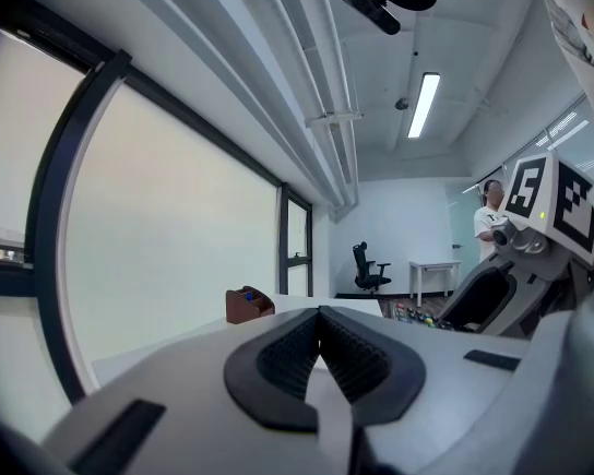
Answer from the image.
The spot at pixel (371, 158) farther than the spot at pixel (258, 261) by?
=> 5.8 feet
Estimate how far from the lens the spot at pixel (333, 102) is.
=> 2.9 feet
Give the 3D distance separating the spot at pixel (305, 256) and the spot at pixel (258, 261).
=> 3.6 feet
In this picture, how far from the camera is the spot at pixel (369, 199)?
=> 10.3 feet
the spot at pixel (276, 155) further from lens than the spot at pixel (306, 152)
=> No
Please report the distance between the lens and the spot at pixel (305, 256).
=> 8.0 feet
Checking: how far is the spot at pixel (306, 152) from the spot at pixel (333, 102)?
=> 2.2 feet
